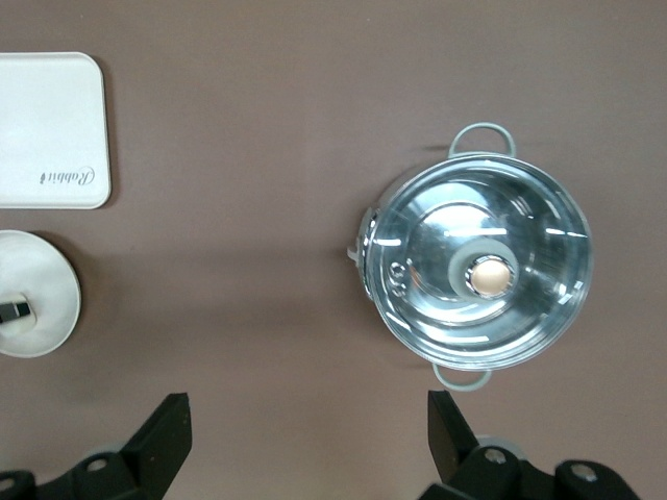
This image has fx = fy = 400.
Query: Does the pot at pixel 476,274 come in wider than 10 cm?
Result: Yes.
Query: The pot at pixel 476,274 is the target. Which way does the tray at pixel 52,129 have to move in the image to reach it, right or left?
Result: right
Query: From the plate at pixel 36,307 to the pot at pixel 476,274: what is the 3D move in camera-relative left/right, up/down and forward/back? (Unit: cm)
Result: right by 60.9, then up by 6.6, then back by 23.1
